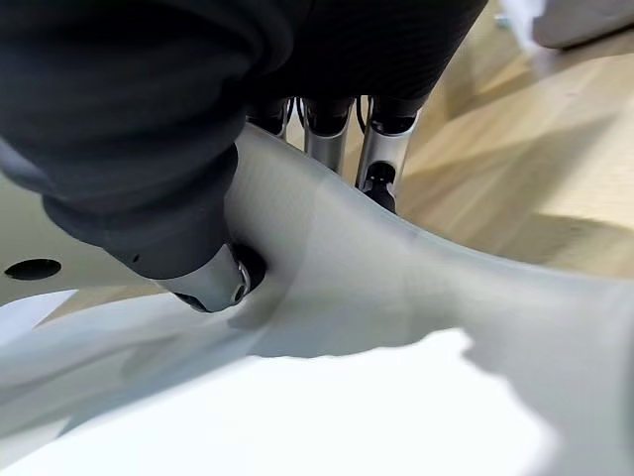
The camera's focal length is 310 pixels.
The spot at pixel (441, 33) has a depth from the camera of 7 centimeters.
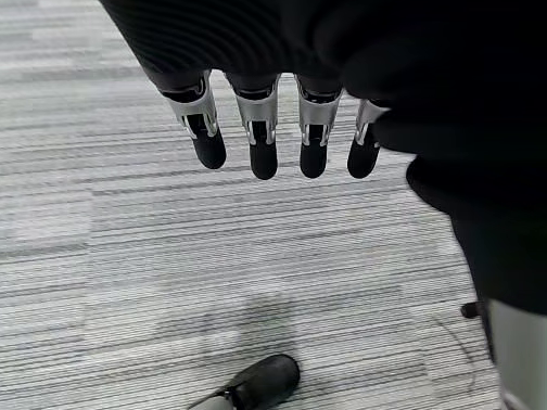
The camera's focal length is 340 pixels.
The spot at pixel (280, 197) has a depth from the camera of 65 centimeters.
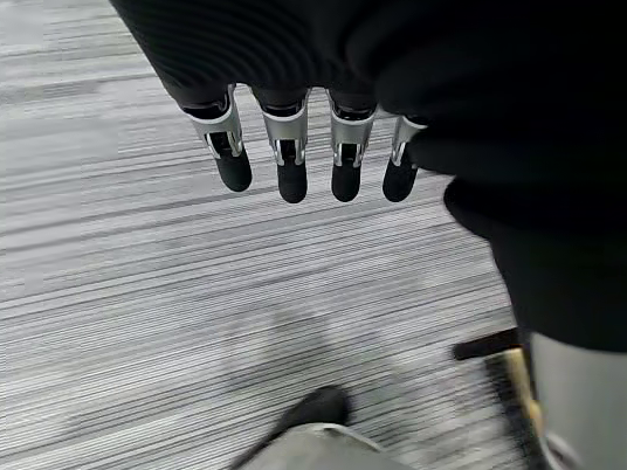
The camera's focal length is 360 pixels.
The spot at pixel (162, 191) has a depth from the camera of 59 centimeters.
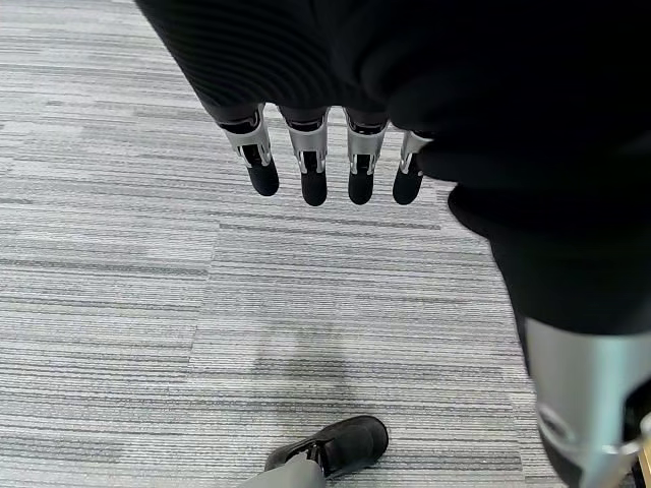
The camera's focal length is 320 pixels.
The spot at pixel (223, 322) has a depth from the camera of 54 centimeters.
